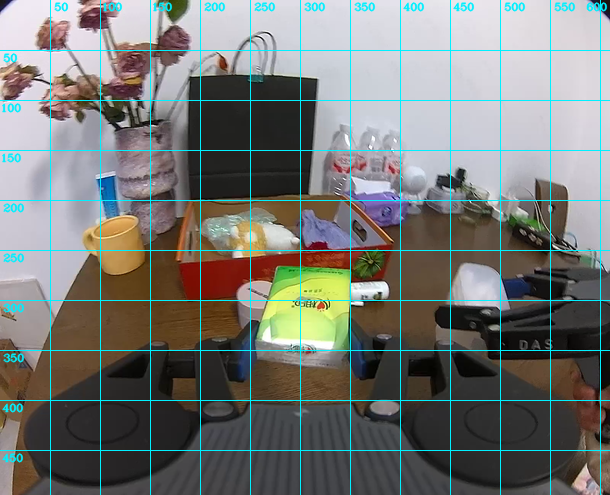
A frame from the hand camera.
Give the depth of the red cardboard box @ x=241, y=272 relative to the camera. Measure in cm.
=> 39.3 cm
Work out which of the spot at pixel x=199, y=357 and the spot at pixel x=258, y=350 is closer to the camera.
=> The spot at pixel x=199, y=357
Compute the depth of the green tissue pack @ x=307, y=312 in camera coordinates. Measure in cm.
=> 14.6 cm
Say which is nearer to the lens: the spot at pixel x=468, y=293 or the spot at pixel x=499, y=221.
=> The spot at pixel x=468, y=293
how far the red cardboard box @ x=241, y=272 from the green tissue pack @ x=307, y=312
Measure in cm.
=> 26.2 cm
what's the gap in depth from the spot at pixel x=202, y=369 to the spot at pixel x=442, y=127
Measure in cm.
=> 65.7 cm
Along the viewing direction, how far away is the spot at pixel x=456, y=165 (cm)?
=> 82.2 cm
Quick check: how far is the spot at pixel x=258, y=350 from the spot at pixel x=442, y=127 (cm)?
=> 87.1 cm
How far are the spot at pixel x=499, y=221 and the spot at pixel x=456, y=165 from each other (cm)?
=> 24.8 cm
